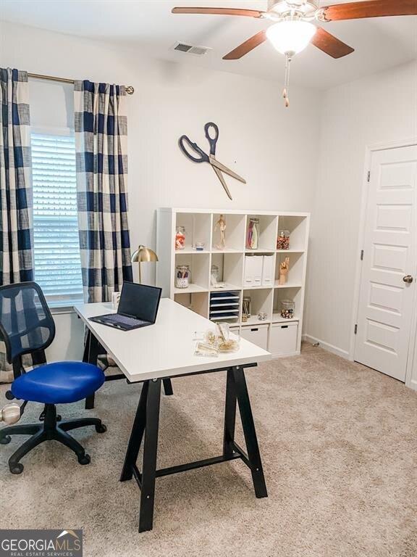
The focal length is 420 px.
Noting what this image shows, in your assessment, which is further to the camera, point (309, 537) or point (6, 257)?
point (6, 257)

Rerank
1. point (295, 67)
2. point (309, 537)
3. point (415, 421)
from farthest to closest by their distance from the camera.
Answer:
point (295, 67) > point (415, 421) > point (309, 537)

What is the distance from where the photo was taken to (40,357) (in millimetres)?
2609

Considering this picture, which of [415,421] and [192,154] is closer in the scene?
[415,421]

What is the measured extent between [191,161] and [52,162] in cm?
122

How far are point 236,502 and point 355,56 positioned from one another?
338cm

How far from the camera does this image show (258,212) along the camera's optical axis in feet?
12.9

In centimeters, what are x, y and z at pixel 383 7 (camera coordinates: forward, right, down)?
(185, 76, -118)

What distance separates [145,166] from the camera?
3738mm

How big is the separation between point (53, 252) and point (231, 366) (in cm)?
213

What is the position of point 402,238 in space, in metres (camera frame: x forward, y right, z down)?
(3.60, 1.65, -0.34)

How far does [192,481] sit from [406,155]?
119 inches

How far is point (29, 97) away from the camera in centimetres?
321

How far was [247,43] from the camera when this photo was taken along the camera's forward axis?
7.77 feet

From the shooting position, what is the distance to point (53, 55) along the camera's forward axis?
10.7 feet

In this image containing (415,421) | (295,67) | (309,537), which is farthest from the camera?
(295,67)

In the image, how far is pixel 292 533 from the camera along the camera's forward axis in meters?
1.88

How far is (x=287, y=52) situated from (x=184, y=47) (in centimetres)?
167

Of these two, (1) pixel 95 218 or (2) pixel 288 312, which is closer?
(1) pixel 95 218

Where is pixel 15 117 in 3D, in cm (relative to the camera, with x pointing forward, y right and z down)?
(306, -139, -116)

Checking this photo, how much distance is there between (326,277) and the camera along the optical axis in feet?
14.6

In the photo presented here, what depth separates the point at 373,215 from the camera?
3873mm

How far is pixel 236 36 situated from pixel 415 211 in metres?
1.97
